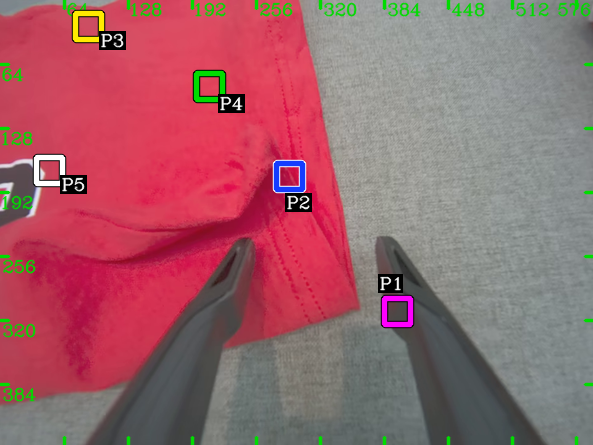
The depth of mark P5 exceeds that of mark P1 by 69mm.
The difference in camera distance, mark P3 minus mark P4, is 33mm.
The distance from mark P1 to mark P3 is 243mm.
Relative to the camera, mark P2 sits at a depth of 127mm.
